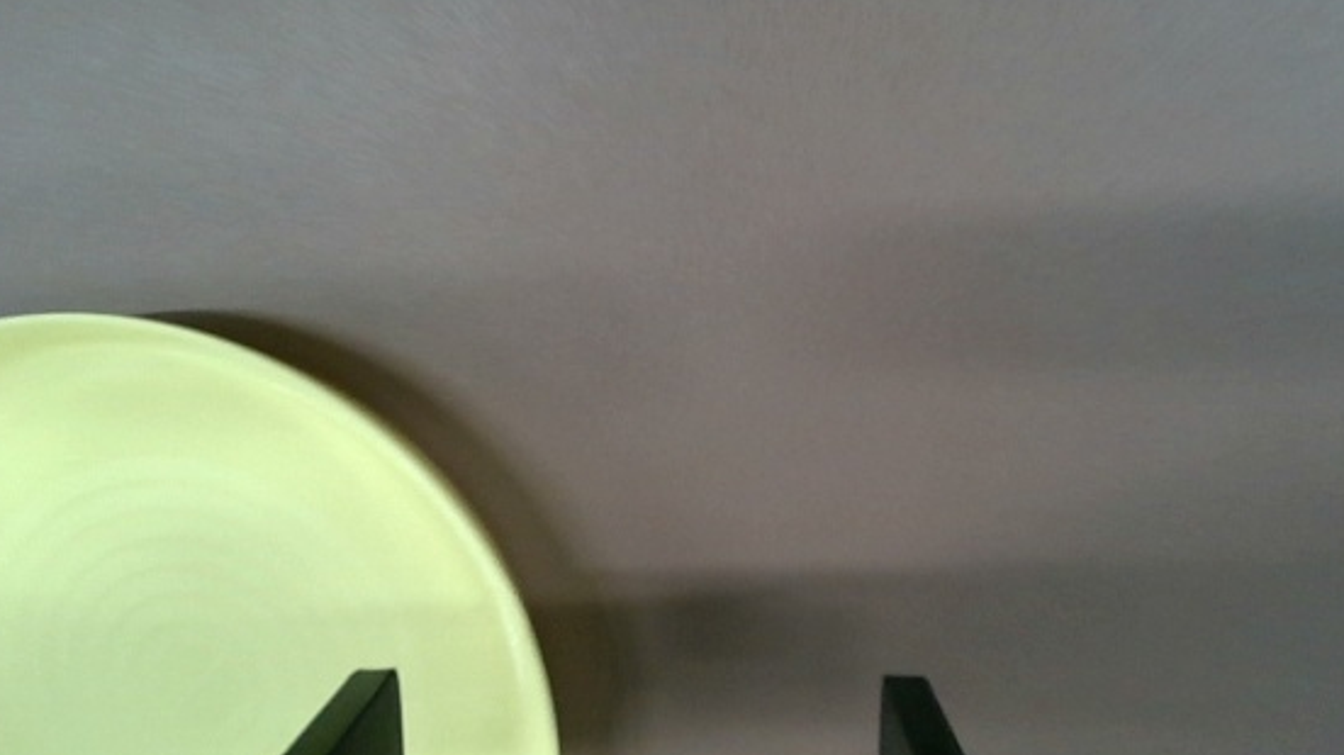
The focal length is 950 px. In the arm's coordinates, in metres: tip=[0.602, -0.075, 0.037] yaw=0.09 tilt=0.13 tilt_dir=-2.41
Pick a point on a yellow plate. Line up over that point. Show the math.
Yellow plate: at (178, 534)
Going straight down, the gripper lands at: (680, 604)
Offset right in the image ≈ -0.111 m
Offset up in the image ≈ 0.014 m
Image right, in the arm's axes = (cos(yaw), sin(yaw)) = (cos(0.09), sin(0.09)) = (0.996, 0.090)
Image up, in the arm's axes = (-sin(yaw), cos(yaw)) = (-0.090, 0.996)
Move = offset right × image right + offset up × image up = -0.111 × (0.996, 0.090) + 0.014 × (-0.090, 0.996) = (-0.112, 0.004) m
New position = tip + move = (0.602, -0.075) + (-0.112, 0.004) = (0.490, -0.071) m
Distance to move = √((-0.112)² + 0.004²) = 0.112 m
Already lined up (within 0.02 m)? 0.112 ≥ 0.02, so no
